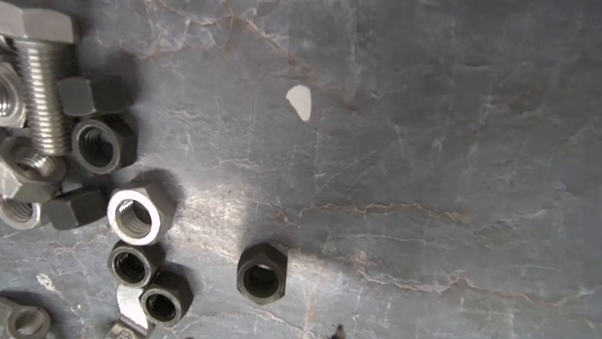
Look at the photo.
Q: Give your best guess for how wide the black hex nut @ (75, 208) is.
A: 1.4 centimeters
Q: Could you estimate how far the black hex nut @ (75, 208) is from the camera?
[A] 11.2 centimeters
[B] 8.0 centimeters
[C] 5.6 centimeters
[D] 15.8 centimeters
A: A
